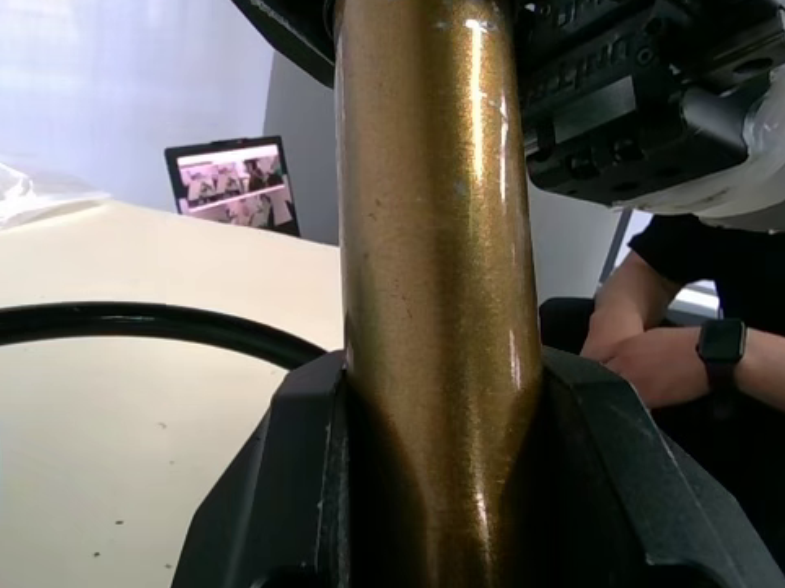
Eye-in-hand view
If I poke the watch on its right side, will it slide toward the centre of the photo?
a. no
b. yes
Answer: b
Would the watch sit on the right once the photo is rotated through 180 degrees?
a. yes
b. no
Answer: b
